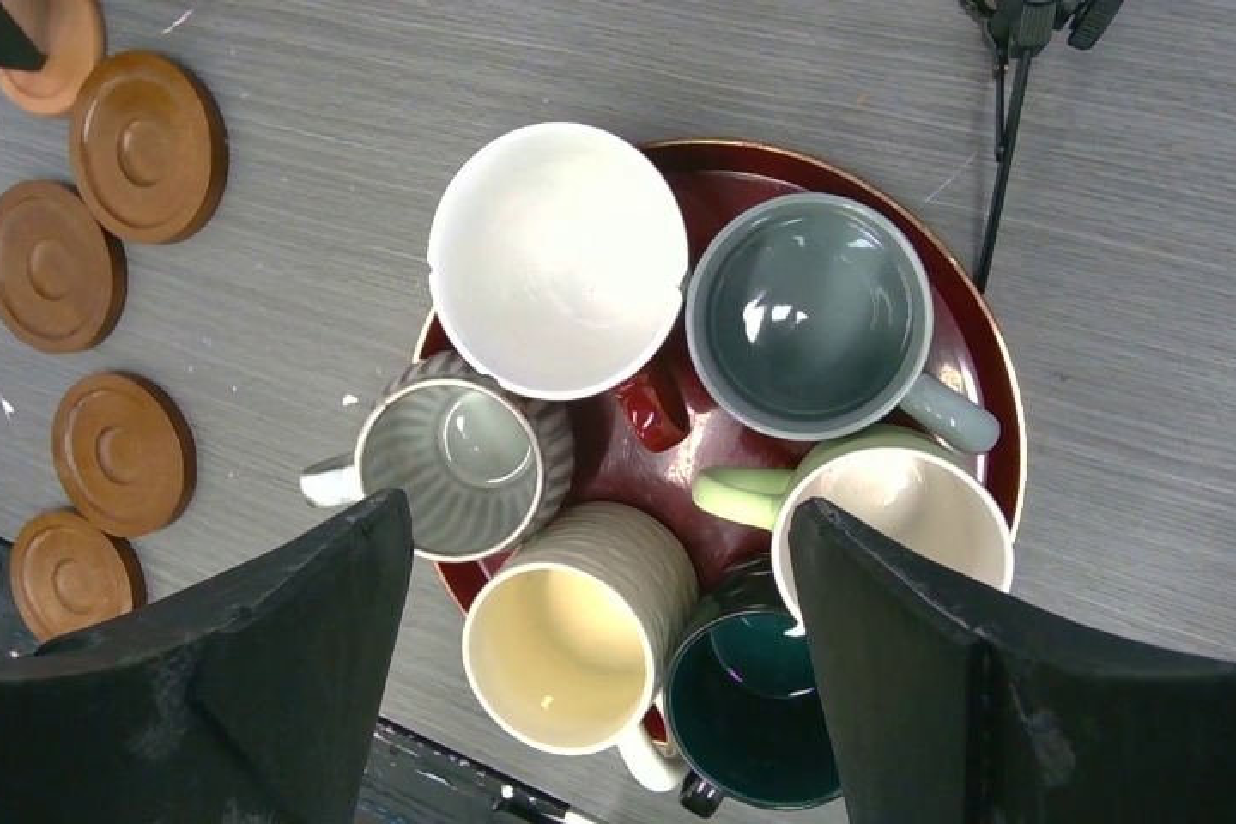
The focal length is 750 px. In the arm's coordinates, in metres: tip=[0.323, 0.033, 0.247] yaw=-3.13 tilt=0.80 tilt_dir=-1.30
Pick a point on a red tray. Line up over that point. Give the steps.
Red tray: pixel (727, 175)
Spot straight below the gripper: (725, 406)
Gap right in the image ≈ 0.001 m
Gap up in the image ≈ 0.111 m
Image right, in the arm's axes = (cos(yaw), sin(yaw)) = (cos(-3.13), sin(-3.13)) = (-1.000, -0.012)
Image up, in the arm's axes = (-sin(yaw), cos(yaw)) = (0.012, -1.000)
Move = gap right × image right + gap up × image up = 0.001 × (-1.000, -0.012) + 0.111 × (0.012, -1.000) = (0.000, -0.111) m
Target = tip + move = (0.323, 0.033) + (0.000, -0.111) = (0.323, -0.078) m
Length of the move = √(0.000² + (-0.111)²) = 0.111 m
Already lined up (within 0.02 m)? 0.111 ≥ 0.02, so no
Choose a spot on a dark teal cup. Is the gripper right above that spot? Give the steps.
Dark teal cup: pixel (742, 699)
Spot straight below the gripper: (725, 406)
Gap right in the image ≈ 0.012 m
Gap up in the image ≈ -0.146 m
Image right, in the arm's axes = (cos(yaw), sin(yaw)) = (cos(-3.13), sin(-3.13)) = (-1.000, -0.012)
Image up, in the arm's axes = (-sin(yaw), cos(yaw)) = (0.012, -1.000)
Move = gap right × image right + gap up × image up = 0.012 × (-1.000, -0.012) + (-0.146) × (0.012, -1.000) = (-0.014, 0.146) m
Target = tip + move = (0.323, 0.033) + (-0.014, 0.146) = (0.309, 0.179) m
Length of the move = √((-0.014)² + 0.146²) = 0.147 m
Lined up (within 0.02 m)? 0.147 ≥ 0.02, so no
